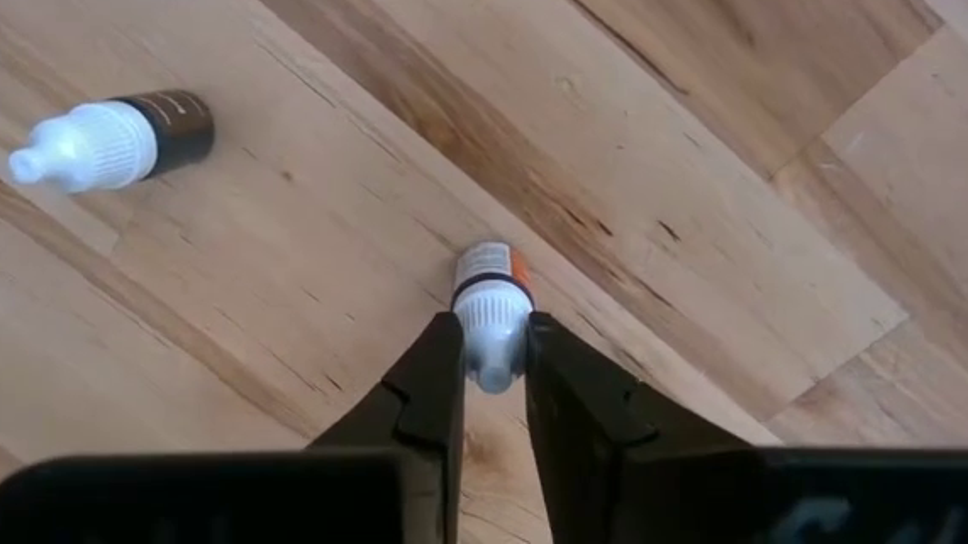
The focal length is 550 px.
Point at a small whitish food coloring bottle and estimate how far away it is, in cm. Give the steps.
Location: (121, 139)
Endpoints: (103, 100), (119, 187)
Size in pixels = √((119 - 103)² + (187 - 100)²) = 88 px
Physical size ≈ 1.8 cm
Distance = focal length · physical size / size in pixels = 550 · 1.8 / 88 = 11.2 cm
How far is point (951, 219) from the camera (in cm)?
12.2
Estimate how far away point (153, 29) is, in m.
0.135
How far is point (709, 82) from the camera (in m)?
0.120
